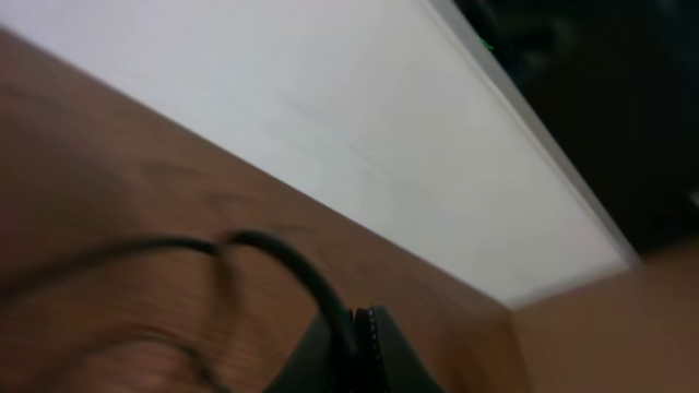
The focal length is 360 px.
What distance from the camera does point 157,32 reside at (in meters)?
0.420

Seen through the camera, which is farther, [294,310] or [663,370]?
[663,370]

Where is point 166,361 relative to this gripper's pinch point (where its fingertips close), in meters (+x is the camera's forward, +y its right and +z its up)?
(0.265, -0.189, -0.136)

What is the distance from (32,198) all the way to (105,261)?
9.0cm

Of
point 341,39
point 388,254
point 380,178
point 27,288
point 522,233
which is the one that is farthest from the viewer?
point 522,233

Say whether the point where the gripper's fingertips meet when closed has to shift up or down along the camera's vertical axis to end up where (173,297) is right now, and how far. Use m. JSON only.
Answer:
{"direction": "down", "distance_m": 0.080}

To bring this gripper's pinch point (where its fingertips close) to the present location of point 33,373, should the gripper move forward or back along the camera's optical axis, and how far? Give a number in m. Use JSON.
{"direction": "forward", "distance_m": 0.191}

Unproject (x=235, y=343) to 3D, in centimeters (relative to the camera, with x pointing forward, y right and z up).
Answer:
(42.3, -14.0, -17.6)

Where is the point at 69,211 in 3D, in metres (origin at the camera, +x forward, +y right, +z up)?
(0.362, -0.292, -0.015)

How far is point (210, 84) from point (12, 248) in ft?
0.924

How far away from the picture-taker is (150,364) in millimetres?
348

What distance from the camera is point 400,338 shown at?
0.073 meters

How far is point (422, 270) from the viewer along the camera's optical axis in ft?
2.798

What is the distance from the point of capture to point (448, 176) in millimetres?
661

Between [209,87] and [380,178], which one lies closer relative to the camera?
[209,87]

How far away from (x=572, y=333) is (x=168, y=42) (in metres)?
1.133

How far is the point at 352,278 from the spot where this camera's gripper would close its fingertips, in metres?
0.561

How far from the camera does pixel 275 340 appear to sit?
466mm

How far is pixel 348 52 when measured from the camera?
0.461 meters

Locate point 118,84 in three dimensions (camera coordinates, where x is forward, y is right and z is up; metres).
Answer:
(0.467, -0.311, 0.149)

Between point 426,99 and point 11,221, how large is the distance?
49.9 cm

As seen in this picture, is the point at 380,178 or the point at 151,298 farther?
the point at 380,178

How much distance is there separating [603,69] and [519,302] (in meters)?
0.746

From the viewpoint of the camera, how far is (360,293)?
643 millimetres

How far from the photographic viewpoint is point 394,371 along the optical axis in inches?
2.39

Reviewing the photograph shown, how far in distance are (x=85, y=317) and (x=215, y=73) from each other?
317 mm

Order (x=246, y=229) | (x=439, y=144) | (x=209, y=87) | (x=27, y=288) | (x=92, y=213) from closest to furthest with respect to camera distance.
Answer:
1. (x=27, y=288)
2. (x=92, y=213)
3. (x=209, y=87)
4. (x=246, y=229)
5. (x=439, y=144)
